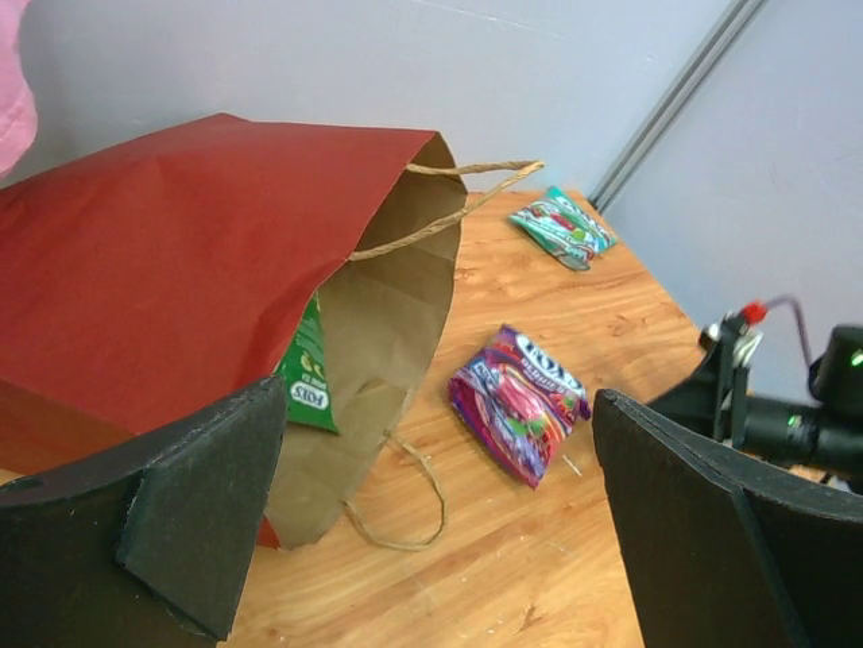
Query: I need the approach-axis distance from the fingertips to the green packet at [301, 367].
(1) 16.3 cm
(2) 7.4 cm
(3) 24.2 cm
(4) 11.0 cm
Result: (1) 16.3 cm
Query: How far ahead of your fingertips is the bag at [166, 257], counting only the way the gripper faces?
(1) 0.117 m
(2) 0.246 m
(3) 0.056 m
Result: (1) 0.117 m
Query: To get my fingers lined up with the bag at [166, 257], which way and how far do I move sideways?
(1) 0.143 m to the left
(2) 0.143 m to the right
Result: (1) 0.143 m to the left
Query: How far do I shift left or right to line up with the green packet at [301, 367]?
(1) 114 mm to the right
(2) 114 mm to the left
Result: (2) 114 mm to the left
